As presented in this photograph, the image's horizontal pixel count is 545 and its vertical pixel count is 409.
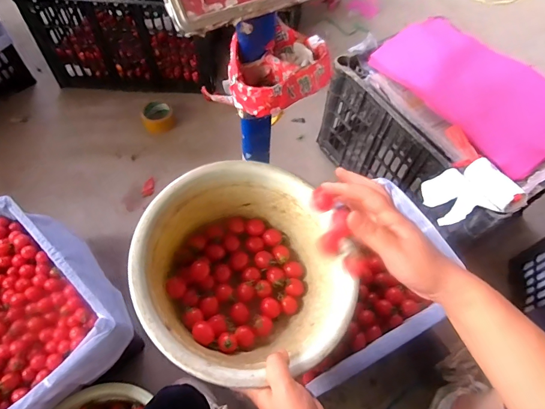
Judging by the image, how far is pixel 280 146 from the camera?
1.103 meters

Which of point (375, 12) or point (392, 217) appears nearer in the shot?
point (392, 217)

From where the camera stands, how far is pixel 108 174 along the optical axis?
3.060 feet

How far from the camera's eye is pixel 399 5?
1.318 m

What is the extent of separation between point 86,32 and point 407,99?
2.716 feet

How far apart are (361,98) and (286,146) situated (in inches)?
13.08

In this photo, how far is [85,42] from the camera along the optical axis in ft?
3.279

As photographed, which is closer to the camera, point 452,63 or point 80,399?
point 80,399

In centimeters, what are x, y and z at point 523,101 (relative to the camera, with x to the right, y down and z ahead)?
(47.2, -19.4, 69.8)

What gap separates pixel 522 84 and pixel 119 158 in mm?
919

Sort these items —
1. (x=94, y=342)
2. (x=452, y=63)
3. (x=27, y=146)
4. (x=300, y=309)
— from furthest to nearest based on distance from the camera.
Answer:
1. (x=27, y=146)
2. (x=452, y=63)
3. (x=94, y=342)
4. (x=300, y=309)

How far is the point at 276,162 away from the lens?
1111 millimetres

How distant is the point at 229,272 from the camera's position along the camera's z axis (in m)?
0.496

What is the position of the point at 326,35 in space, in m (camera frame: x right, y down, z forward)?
(0.192, -0.603, 1.320)

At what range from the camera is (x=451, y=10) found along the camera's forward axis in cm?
136.4

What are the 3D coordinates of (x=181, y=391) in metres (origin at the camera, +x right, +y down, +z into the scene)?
(-0.119, 0.245, 0.486)

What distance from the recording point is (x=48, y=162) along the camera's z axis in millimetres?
1013

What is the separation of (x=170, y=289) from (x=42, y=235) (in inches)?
14.54

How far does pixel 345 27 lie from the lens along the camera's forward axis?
51.95 inches

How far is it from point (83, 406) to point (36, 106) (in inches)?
32.47

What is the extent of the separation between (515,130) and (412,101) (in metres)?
0.200

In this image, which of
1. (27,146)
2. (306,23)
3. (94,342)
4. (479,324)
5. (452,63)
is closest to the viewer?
(479,324)

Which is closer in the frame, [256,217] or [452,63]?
[256,217]
